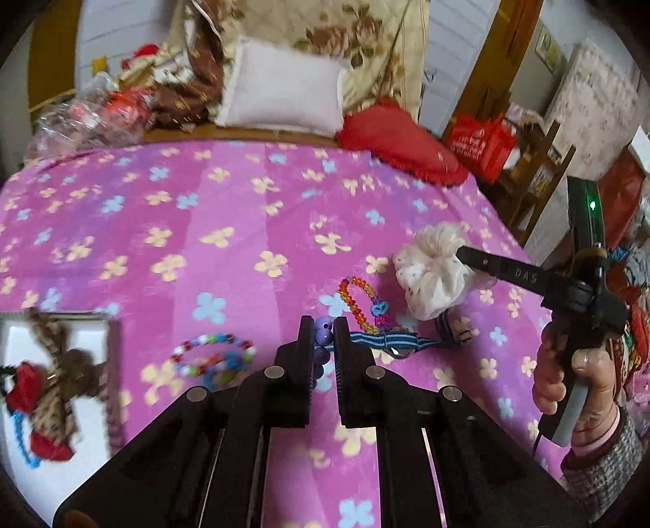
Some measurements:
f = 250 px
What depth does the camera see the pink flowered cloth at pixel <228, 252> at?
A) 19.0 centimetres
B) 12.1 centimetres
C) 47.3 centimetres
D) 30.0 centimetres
D
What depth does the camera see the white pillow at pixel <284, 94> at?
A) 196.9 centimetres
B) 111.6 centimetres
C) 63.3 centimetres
C
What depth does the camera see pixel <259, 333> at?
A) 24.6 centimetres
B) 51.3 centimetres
A
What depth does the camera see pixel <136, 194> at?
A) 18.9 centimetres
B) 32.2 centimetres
B
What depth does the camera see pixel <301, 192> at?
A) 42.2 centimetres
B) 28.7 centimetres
A
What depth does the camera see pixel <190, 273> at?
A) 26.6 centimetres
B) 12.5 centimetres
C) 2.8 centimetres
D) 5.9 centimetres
A
